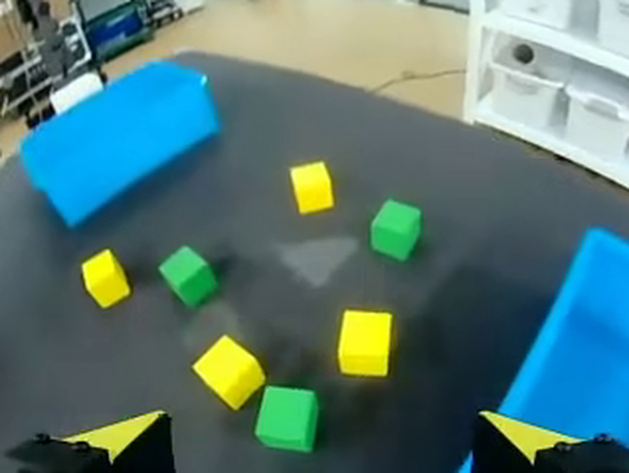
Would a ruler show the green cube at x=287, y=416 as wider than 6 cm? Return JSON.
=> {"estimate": false}
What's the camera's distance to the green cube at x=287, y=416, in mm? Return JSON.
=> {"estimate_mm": 225}
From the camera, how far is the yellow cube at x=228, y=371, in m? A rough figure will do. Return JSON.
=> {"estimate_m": 0.25}
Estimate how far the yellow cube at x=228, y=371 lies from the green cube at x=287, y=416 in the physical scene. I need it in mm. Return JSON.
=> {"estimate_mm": 50}
